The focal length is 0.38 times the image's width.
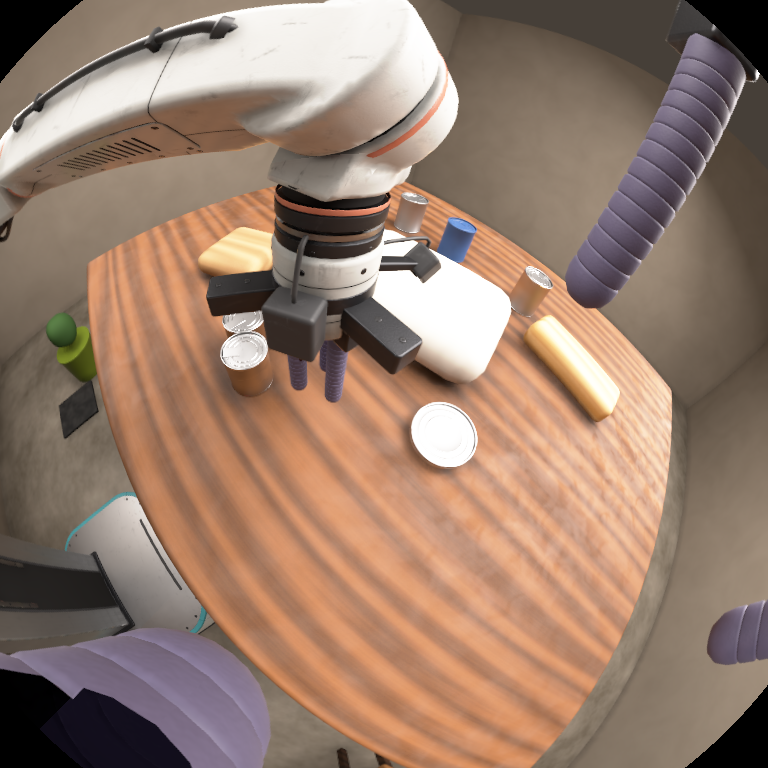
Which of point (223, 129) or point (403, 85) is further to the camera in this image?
point (223, 129)

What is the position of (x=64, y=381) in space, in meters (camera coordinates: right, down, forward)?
(-1.806, -0.014, 0.951)

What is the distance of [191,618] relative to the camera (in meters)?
0.50

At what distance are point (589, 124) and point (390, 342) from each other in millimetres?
3108

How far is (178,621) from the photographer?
48.2cm

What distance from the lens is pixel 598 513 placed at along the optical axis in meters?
0.34

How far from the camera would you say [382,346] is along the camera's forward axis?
0.16 metres

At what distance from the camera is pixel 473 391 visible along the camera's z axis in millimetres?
418

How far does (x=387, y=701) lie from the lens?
17.7 centimetres

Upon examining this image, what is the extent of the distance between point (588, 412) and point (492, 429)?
218 mm

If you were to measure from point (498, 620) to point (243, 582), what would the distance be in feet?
0.94

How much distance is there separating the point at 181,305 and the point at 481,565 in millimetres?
578

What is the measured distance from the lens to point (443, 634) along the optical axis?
231mm

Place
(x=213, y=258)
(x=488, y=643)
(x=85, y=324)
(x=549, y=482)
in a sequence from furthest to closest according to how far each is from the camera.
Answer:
1. (x=85, y=324)
2. (x=213, y=258)
3. (x=549, y=482)
4. (x=488, y=643)

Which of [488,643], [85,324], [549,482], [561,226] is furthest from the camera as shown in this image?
[561,226]

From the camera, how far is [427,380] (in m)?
0.41

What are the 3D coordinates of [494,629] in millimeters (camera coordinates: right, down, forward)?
(127, 282, 238)

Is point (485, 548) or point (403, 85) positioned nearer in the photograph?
point (403, 85)

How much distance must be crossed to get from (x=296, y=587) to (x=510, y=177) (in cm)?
334.4

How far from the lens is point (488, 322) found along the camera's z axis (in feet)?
1.28

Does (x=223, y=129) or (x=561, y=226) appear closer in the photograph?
(x=223, y=129)

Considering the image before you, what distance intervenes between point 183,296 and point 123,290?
0.17 meters

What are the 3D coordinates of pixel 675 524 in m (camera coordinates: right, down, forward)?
(2.126, 1.025, 1.200)
